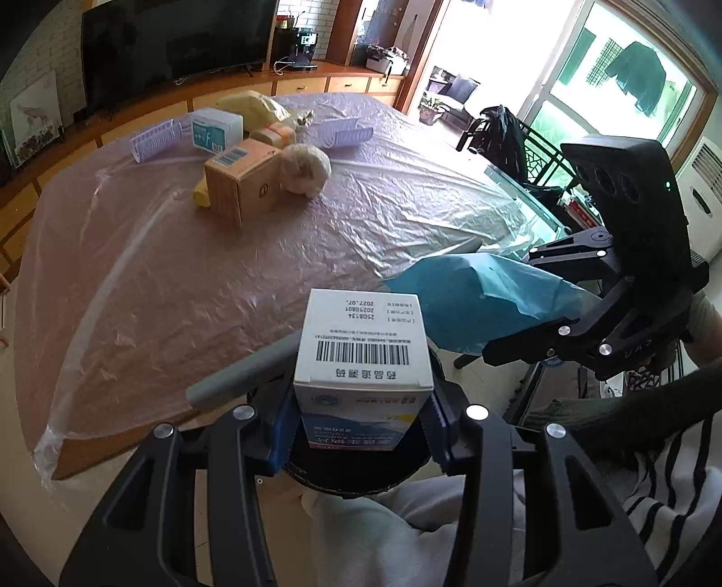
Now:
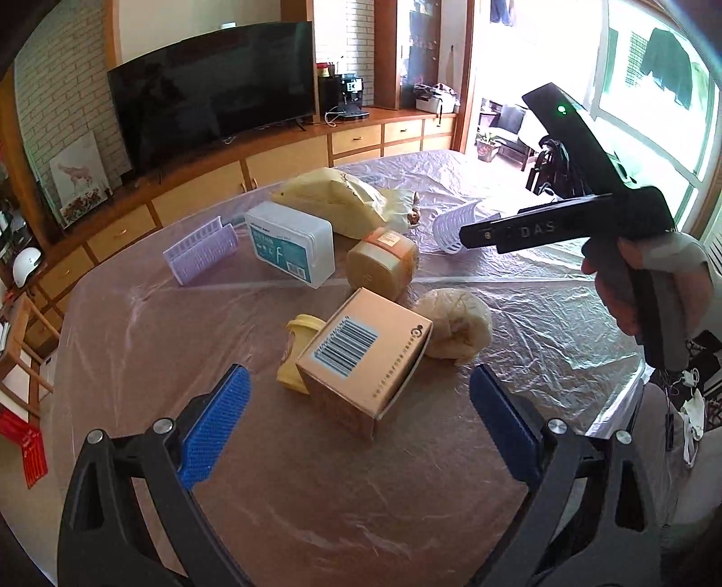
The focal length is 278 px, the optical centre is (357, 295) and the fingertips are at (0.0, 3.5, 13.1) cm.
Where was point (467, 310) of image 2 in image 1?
[308, 152]
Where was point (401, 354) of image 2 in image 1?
[259, 159]
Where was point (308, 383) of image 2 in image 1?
[209, 179]
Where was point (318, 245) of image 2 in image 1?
[233, 129]
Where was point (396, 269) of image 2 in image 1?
[277, 141]
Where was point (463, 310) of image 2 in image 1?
[306, 152]
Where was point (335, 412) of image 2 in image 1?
[221, 201]
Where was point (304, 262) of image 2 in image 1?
[223, 140]
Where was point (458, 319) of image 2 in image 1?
[302, 156]
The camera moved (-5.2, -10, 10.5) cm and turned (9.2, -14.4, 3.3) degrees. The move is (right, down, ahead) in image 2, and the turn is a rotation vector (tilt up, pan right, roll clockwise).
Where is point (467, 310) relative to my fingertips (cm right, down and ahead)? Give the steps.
In image 1: (308, 152)
Lens distortion: too large to triangulate
Depth ~ 15.0 cm
Right of the camera ~ 6.3 cm
Down from the camera ~ 0.9 cm
Offset = (right, down, depth) - fingertips = (6.3, 0.9, 15.0) - (0.0, 3.5, 13.1) = (6.3, -2.6, 1.9) cm
Would closing now pinch that exact spot? no
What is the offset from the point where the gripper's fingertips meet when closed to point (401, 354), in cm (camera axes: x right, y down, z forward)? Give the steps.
In image 1: (259, 159)
Lens distortion: too large to triangulate
Depth ~ 12.4 cm
Right of the camera = (x - centre x) * depth / focal length = (401 - 357) * 12.4 / 278 = 2.0 cm
Down from the camera = (y - centre y) * depth / focal length = (354 - 295) * 12.4 / 278 = 2.6 cm
Offset = (right, down, depth) - fingertips = (2.0, 2.6, 12.4) - (0.0, 3.5, 13.1) = (2.0, -0.9, -0.7) cm
Would closing now pinch that exact spot? maybe
